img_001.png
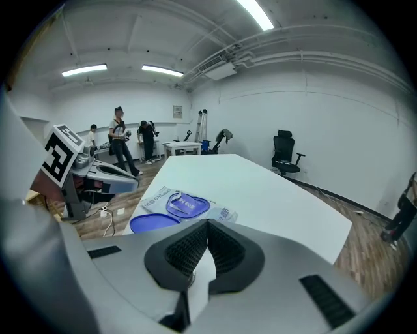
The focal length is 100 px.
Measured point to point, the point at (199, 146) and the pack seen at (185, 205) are 1.68 meters apart.
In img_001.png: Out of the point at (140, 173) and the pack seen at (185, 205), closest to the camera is the pack seen at (185, 205).
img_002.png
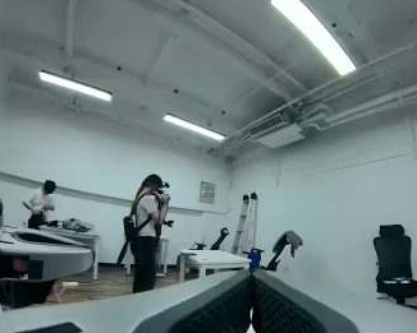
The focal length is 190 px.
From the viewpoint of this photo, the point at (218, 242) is 3.96 meters away.
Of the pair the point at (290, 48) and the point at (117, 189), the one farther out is the point at (117, 189).
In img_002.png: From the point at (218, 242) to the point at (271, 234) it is 1.16 meters.
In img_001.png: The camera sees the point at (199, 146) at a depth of 1.80 meters.
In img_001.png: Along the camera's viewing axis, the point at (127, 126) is 2.79 meters out.
